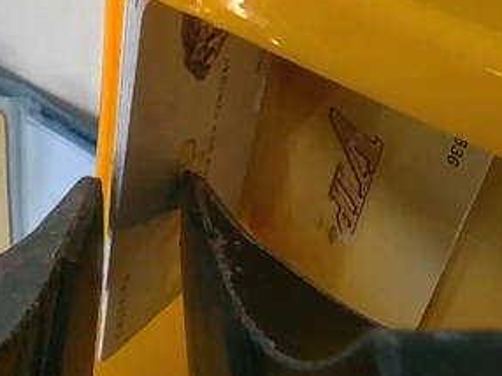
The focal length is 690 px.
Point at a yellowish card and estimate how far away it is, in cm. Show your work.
Pixel: (360, 192)
Edges: (251, 156), (452, 245)
Apparent size = sqrt((452 - 251)^2 + (245 - 156)^2) = 220 px
Physical size ≈ 5.1 cm
Distance = focal length * physical size / apparent size = 690 * 5.1 / 220 = 16.0 cm
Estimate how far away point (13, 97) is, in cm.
22.3
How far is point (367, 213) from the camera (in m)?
0.158
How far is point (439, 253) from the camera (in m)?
0.148
